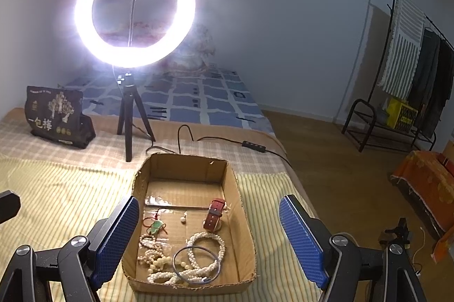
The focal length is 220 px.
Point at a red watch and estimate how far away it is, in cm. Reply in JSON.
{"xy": [215, 212], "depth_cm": 32.1}
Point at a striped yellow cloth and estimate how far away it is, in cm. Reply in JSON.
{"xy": [50, 194], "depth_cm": 34.1}
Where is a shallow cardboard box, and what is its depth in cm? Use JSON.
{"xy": [240, 215], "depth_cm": 33.1}
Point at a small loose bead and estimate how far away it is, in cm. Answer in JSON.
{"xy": [183, 218], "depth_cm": 36.0}
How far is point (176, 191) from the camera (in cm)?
41.6
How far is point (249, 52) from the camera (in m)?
1.638
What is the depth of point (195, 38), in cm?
108.3
